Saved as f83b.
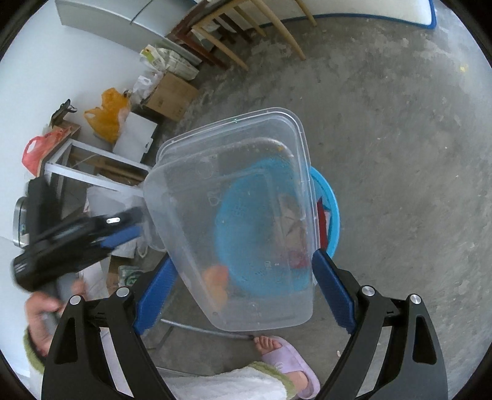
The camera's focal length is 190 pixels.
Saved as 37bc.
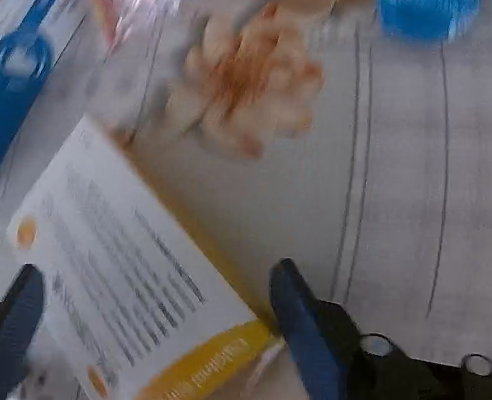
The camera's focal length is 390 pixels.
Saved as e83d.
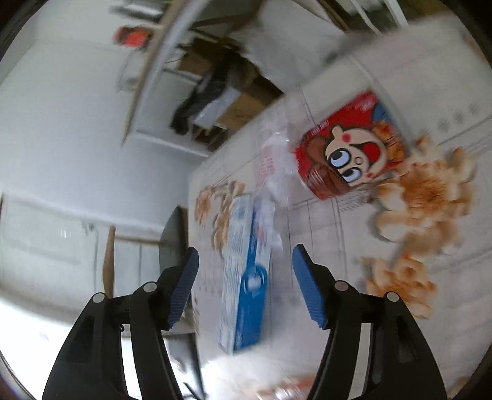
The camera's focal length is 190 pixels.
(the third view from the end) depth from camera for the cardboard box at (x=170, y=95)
That's 42.4 inches.

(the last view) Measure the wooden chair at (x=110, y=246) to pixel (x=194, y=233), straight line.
Close to 25.5 inches.

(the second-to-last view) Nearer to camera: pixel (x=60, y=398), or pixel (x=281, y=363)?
Going with pixel (x=281, y=363).

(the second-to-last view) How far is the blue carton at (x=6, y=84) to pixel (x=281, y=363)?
Best guess: 8.2 inches.

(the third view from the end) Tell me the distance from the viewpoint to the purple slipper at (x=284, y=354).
Around 15.7 inches.

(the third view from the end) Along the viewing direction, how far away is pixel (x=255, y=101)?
About 29.5 inches from the camera.

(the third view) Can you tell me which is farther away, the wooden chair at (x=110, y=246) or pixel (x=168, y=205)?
The farther one is pixel (x=168, y=205).

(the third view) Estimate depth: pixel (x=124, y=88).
The camera is 28.2 inches from pixel (x=124, y=88).

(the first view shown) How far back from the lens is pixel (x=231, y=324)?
Pixel (x=231, y=324) sits about 5.0 inches away.

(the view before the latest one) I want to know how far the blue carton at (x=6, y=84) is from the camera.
I'd say 7.5 inches.

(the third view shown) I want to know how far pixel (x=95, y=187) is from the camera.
41.4 inches or so.

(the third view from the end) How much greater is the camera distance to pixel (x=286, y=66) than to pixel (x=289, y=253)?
Depth difference is 22.7 inches.

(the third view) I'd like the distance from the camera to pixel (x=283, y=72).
Depth: 29.6 inches.

